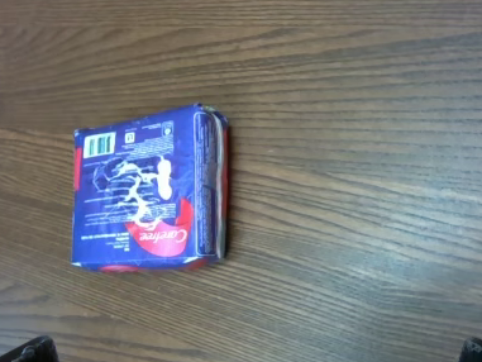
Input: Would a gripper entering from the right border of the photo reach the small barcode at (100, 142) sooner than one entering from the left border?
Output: no
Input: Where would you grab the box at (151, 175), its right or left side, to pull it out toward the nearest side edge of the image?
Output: left
